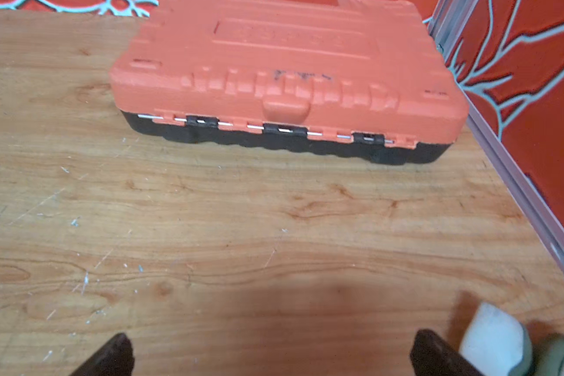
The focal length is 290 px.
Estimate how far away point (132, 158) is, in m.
0.24
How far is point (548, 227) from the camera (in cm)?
27.3
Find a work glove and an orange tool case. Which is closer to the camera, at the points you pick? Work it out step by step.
Work glove: at (541, 369), depth ≈ 14.7 cm
Orange tool case: at (283, 62), depth ≈ 23.4 cm
Comparison: 14.7 < 23.4
Closer to the camera: work glove
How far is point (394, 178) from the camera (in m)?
0.24
